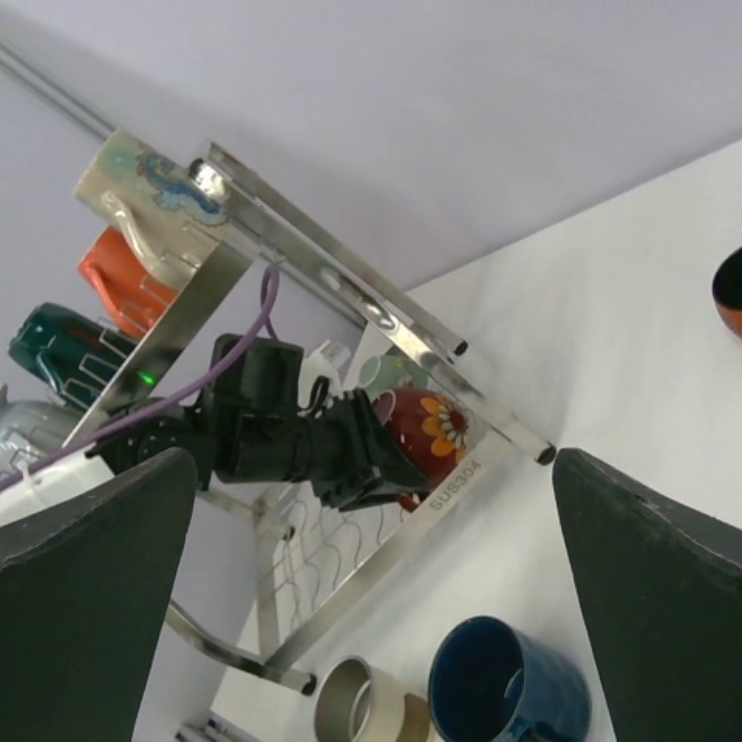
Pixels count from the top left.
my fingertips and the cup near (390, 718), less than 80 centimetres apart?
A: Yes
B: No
A
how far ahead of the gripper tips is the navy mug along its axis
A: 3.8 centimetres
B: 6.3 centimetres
A
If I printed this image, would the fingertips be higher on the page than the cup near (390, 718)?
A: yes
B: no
A
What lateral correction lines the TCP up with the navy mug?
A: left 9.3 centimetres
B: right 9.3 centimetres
B
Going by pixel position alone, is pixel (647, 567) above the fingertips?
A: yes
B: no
B
